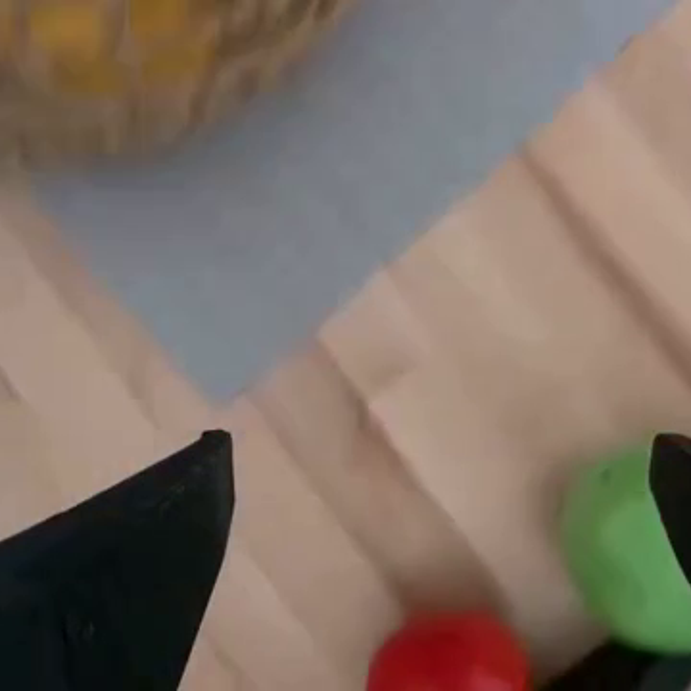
Query: Find: distance between gripper tips and the green fruit. I need it in millimeters.
Result: 160 mm
